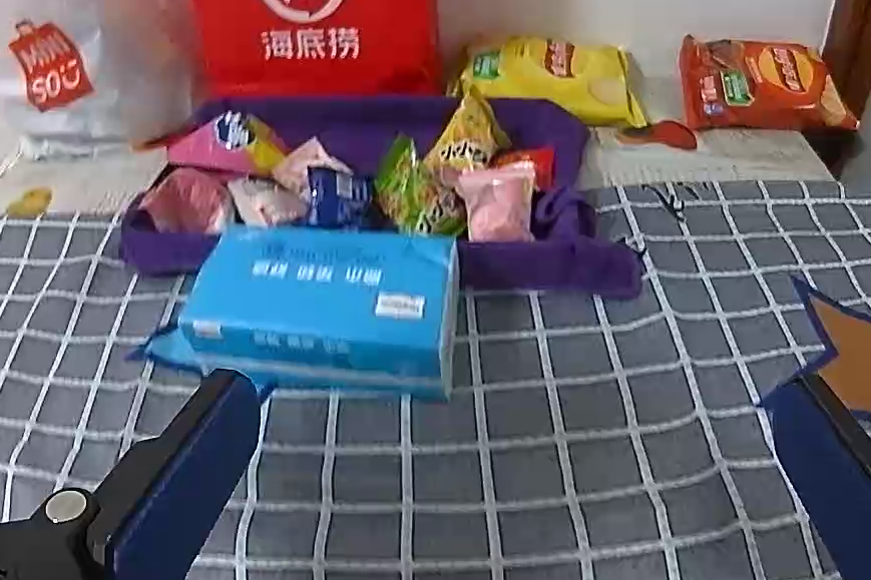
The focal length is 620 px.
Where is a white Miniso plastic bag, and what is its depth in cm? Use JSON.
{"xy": [40, 11], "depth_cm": 42.2}
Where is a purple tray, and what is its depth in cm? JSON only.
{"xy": [556, 266], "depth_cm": 40.6}
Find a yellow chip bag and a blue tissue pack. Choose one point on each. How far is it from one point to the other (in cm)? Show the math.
Yellow chip bag: pixel (556, 81), depth ≈ 58.7 cm
Blue tissue pack: pixel (326, 317), depth ≈ 31.9 cm
Offset across the image ≈ 22.7 cm
Depth offset = 58.7 - 31.9 = 26.8 cm
Distance = √(offset across the image² + depth offset²) = √(22.7² + 26.8²) = 35.1 cm
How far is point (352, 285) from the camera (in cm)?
33.3
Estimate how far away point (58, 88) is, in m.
0.477
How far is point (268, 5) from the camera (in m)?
0.503
